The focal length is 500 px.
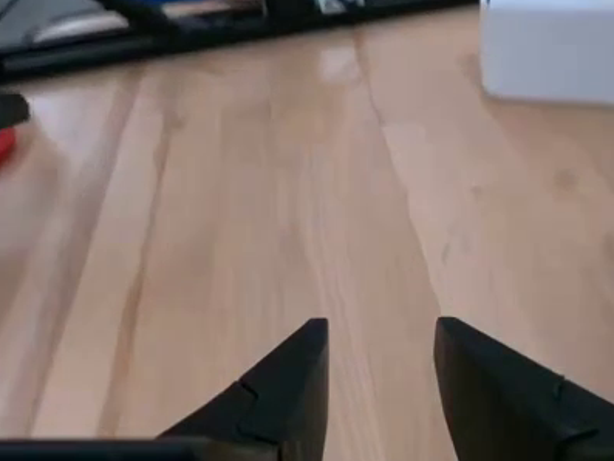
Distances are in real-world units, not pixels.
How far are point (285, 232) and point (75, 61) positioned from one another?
392 millimetres

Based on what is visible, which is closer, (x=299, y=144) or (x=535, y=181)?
(x=535, y=181)

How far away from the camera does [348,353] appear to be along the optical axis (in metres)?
0.27

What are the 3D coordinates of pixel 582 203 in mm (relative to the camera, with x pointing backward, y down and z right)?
(-323, -18, 182)

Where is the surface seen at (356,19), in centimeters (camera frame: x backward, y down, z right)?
(-56.6, -23.5, 5.6)

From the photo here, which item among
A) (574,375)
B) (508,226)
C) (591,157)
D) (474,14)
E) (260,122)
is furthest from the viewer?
(474,14)

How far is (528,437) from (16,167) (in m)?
0.50

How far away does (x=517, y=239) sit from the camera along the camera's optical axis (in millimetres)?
310

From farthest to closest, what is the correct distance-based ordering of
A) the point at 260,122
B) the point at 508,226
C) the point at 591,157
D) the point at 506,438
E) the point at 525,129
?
the point at 260,122 > the point at 525,129 > the point at 591,157 > the point at 508,226 > the point at 506,438

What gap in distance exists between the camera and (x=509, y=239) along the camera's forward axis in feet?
1.02

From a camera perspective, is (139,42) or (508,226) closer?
(508,226)

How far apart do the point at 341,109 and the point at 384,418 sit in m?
0.29

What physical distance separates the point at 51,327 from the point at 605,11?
42.5 cm

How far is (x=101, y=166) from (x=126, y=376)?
223mm

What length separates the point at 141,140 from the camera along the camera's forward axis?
465mm

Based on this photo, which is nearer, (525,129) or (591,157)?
(591,157)

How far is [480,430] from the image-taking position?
0.257 ft

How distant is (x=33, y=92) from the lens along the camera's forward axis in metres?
0.57

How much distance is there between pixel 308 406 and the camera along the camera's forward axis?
7.2cm

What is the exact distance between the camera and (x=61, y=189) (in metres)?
0.43

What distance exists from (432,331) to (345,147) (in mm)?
187

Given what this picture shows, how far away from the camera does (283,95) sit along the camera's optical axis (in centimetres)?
48.4

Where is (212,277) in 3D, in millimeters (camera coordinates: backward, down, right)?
(-328, 31, -61)
